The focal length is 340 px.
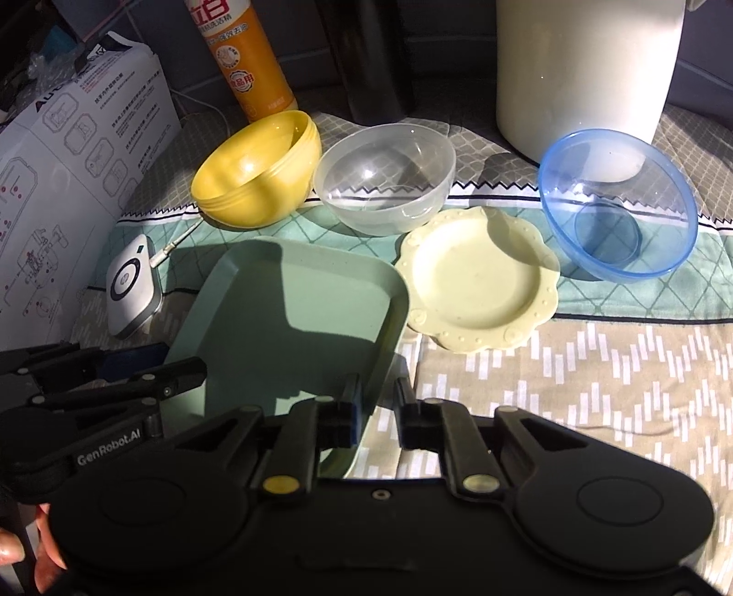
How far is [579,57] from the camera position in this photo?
0.144m

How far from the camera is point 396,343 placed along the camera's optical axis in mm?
168

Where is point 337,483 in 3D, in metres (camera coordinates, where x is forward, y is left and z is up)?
(0.058, 0.008, -0.034)

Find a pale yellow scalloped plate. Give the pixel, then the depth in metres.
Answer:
[477,280], 0.193 metres

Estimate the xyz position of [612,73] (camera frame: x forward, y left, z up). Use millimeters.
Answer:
(140, -147, 146)

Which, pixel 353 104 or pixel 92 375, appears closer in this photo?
pixel 92 375

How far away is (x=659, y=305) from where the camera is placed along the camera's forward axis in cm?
16.0

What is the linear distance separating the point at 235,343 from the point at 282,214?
9.3cm

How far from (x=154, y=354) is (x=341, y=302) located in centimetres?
12.8

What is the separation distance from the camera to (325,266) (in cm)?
19.0

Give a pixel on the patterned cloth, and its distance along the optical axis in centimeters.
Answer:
(596,367), 15.6 centimeters

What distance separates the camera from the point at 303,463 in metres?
0.062

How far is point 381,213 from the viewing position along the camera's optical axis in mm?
185

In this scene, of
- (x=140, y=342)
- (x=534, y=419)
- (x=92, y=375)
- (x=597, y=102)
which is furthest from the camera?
(x=140, y=342)

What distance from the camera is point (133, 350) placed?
168 mm

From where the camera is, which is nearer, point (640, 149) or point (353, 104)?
point (640, 149)

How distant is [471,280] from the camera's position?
0.194m

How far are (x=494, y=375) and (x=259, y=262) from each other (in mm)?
157

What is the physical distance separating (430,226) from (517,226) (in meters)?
0.056
